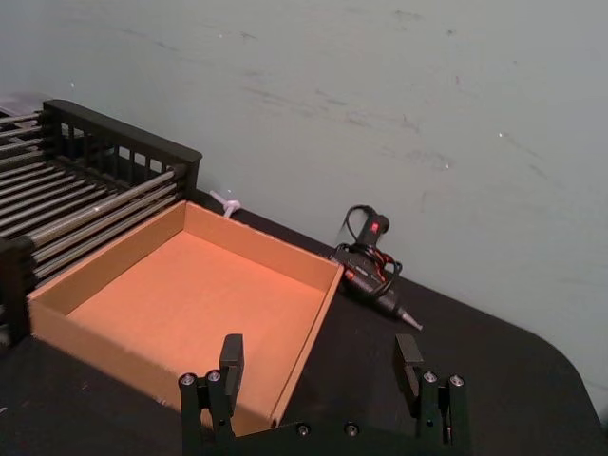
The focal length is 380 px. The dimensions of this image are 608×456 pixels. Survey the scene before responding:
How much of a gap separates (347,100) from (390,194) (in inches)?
4.93

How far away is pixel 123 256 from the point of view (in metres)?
0.354

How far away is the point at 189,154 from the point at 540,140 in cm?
38.3

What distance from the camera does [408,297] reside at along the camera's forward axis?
1.502ft

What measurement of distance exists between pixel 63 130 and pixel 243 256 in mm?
290

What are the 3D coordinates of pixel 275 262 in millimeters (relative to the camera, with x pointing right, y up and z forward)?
(-36, -33, 430)

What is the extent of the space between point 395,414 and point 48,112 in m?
0.510

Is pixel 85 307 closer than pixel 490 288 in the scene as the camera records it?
Yes

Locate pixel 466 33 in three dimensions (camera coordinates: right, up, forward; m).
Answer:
(0.162, 0.202, 0.374)

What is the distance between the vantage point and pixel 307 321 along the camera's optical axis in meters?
0.376

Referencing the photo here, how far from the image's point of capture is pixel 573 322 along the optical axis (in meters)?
0.450

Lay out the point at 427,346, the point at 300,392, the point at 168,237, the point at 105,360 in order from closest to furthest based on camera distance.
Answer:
the point at 105,360 → the point at 300,392 → the point at 427,346 → the point at 168,237

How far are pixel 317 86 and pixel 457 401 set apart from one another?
1.269 feet

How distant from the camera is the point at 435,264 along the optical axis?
48.3 centimetres

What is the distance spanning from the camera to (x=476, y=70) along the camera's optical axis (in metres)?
0.383

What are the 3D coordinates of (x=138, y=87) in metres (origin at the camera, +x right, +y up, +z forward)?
(-0.241, 0.209, 0.533)

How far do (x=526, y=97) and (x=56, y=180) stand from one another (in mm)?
542

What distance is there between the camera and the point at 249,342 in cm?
33.3

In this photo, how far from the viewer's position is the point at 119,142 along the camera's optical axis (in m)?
0.444

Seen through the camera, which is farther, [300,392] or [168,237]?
[168,237]

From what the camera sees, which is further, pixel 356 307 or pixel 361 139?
pixel 361 139

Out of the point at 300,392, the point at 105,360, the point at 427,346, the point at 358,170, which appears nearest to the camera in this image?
the point at 105,360

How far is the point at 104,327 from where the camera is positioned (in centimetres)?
30.6
